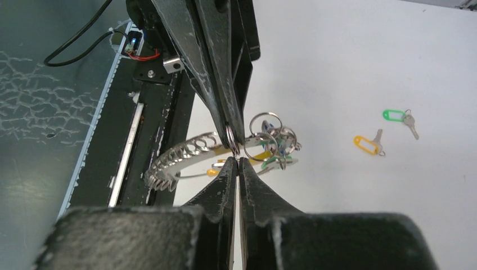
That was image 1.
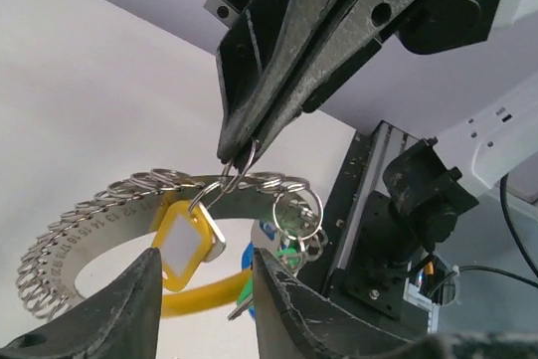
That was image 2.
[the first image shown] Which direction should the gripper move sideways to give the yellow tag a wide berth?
Left

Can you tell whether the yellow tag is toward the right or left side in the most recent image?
Left

